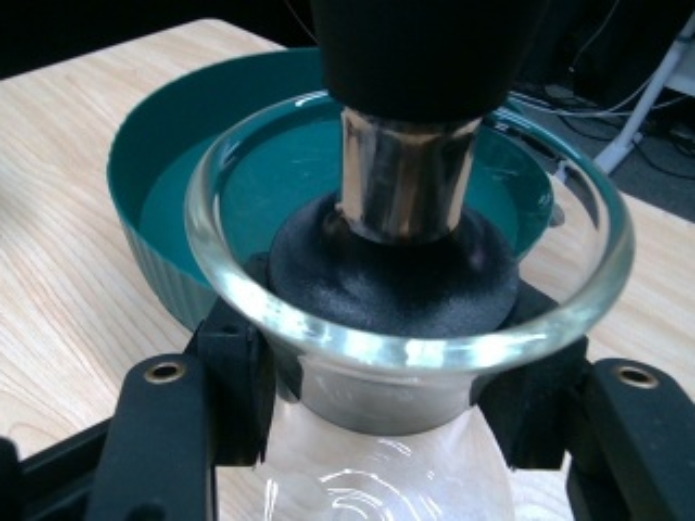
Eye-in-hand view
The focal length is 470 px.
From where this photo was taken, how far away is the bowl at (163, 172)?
About 0.35 meters from the camera.
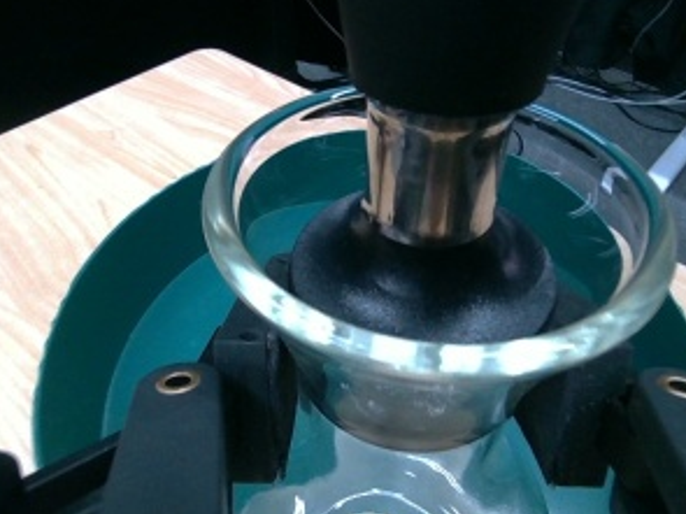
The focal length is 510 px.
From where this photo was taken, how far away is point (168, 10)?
About 1.17 meters from the camera.
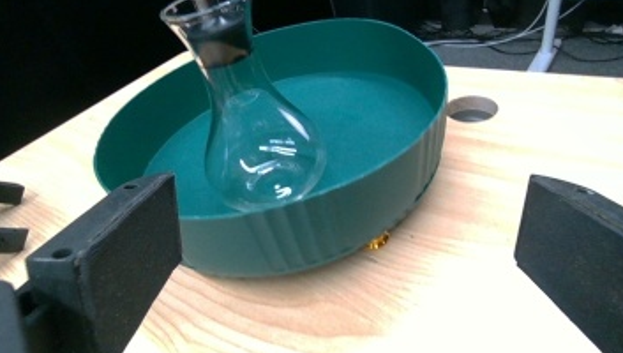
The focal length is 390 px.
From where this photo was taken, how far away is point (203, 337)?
About 0.25 meters from the camera.
